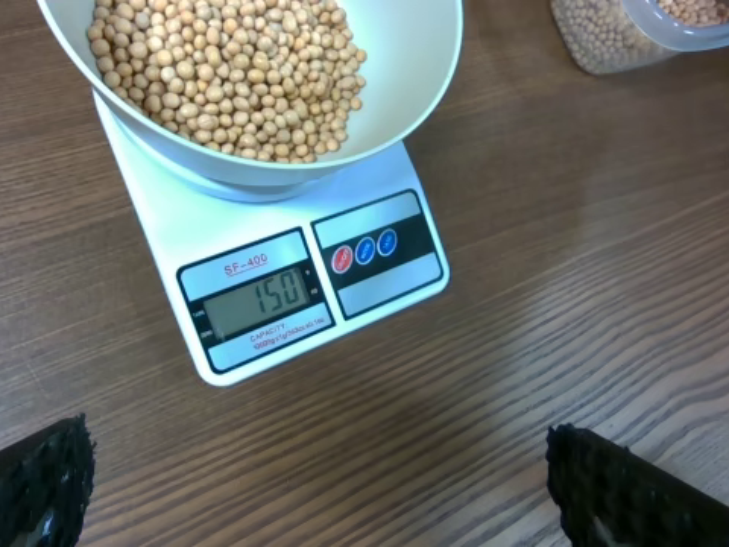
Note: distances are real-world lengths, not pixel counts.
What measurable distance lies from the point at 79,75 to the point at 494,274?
266 millimetres

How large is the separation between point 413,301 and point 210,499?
0.148 meters

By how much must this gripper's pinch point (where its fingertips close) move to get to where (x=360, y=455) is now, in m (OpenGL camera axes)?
(0.005, -0.065, -0.175)

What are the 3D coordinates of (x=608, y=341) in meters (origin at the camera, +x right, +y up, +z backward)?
(0.167, -0.046, -0.347)

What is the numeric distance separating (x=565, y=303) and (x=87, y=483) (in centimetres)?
31.2

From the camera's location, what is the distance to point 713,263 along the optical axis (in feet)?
1.312

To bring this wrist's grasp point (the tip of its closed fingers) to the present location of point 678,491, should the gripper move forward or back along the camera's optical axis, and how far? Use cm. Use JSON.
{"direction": "back", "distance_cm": 2.4}

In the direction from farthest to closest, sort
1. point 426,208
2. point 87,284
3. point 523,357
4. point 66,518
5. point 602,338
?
point 602,338
point 523,357
point 426,208
point 87,284
point 66,518

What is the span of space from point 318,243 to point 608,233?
8.89 inches

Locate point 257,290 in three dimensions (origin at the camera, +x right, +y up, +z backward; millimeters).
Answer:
(-54, -9, -246)

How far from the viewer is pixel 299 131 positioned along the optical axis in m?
0.236

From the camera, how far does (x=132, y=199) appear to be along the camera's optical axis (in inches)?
9.79

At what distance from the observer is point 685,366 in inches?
14.54

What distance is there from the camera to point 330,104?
0.812ft

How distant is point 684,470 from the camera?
1.151 feet

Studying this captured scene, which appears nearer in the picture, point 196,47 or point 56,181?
point 196,47

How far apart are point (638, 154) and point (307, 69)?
284 millimetres

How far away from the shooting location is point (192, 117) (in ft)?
0.691

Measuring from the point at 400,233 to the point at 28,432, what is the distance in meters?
0.209

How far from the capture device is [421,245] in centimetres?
28.6

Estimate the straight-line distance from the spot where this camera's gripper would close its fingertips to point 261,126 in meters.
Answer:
0.171

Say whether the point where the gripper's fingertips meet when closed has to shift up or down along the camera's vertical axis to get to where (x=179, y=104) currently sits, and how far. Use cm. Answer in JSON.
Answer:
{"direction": "up", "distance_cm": 10.8}

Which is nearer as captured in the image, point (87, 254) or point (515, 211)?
point (87, 254)

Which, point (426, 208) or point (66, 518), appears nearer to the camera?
point (66, 518)

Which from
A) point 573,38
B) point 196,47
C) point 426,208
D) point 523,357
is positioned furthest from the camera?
point 573,38

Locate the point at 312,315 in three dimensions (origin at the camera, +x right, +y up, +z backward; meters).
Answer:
(-0.028, -0.022, -0.258)

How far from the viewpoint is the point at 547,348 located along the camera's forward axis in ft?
1.075
